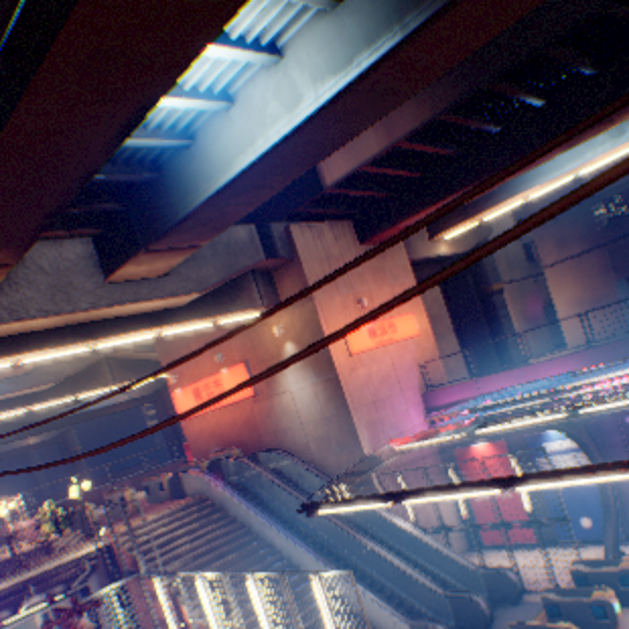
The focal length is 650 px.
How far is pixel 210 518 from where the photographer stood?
76.4 feet

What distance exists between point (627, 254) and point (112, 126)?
37.4 meters

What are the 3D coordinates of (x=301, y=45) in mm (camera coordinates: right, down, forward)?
(-200, -4980, 13311)

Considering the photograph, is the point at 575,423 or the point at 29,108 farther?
the point at 575,423

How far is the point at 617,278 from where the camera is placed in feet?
135

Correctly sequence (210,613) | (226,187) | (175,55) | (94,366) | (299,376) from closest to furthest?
(175,55), (226,187), (210,613), (299,376), (94,366)

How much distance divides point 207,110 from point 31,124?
4.88 metres

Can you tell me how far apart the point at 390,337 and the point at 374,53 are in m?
16.3

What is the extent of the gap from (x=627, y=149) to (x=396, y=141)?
10480 millimetres

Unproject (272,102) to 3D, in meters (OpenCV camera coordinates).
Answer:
(-0.80, -4.18, 14.11)

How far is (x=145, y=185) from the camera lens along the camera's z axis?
18043mm

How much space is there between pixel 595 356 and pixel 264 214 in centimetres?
1358

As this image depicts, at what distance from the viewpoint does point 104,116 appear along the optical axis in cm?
1100

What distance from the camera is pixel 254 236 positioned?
24.8m

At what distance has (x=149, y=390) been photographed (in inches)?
2347

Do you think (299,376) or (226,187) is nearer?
(226,187)

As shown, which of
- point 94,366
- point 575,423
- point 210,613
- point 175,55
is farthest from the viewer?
point 94,366

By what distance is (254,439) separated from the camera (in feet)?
96.5

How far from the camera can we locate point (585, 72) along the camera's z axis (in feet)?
65.3

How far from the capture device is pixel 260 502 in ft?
83.2

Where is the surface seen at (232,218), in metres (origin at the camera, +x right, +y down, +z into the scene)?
(-2.17, -2.44, 18.31)

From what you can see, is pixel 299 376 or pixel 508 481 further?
pixel 299 376

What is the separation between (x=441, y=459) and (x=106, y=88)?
2127 centimetres
